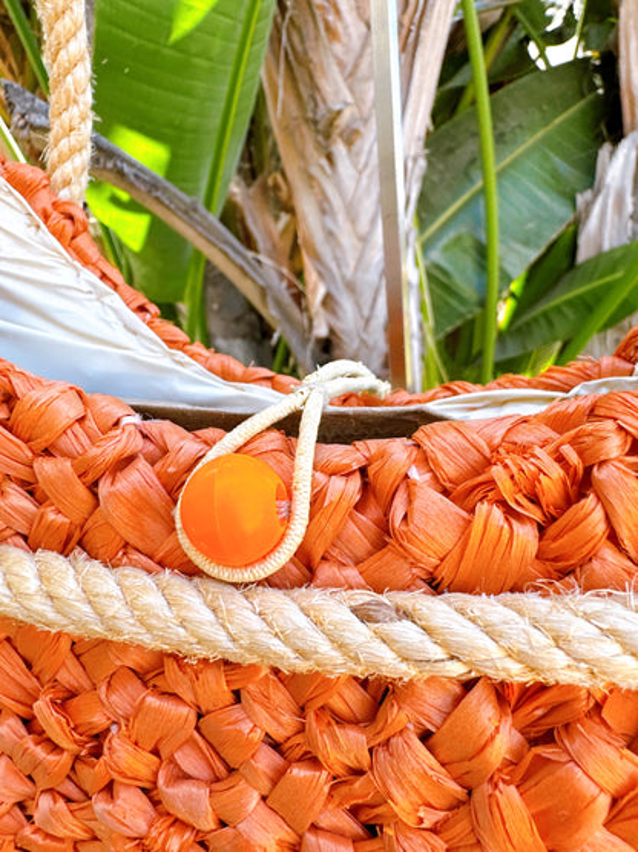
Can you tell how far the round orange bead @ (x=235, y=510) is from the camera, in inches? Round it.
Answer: About 11 inches.
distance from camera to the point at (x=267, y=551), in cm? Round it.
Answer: About 27 centimetres.
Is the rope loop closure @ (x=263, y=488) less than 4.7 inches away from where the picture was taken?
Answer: No.
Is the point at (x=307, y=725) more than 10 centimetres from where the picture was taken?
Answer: Yes.
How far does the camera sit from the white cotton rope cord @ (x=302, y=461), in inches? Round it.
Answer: About 11 inches.
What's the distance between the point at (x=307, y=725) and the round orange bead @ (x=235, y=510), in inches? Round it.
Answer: About 2 inches.
